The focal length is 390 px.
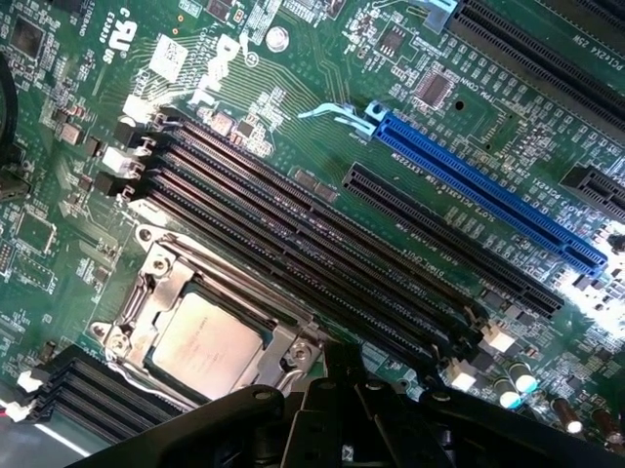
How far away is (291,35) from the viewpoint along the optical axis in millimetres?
130

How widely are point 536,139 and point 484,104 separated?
21mm

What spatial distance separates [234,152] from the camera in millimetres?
141

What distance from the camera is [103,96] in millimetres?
146

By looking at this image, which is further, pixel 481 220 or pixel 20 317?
pixel 20 317

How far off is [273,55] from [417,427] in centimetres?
12.2

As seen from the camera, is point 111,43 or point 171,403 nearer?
point 111,43

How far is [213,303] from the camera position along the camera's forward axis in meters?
0.157

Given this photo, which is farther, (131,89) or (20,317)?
(20,317)

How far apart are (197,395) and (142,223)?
0.263 feet

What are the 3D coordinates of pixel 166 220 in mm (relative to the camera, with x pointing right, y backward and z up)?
(-60, -158, 7)

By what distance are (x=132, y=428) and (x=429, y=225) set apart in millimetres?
169

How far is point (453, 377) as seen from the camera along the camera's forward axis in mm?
137

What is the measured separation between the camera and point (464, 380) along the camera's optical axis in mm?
137

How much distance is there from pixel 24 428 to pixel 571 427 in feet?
0.795

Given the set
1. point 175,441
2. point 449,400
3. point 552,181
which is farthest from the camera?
point 552,181

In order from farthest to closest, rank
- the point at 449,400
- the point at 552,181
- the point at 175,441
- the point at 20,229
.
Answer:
the point at 20,229 → the point at 552,181 → the point at 449,400 → the point at 175,441

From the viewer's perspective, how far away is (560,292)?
0.141 metres

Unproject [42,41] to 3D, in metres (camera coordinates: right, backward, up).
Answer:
(-0.102, -0.143, 0.075)

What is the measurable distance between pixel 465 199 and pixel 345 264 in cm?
4.9

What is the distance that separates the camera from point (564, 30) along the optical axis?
118 millimetres

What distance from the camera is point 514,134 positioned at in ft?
0.424

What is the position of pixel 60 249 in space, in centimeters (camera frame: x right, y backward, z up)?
(-11.1, -16.8, -0.5)
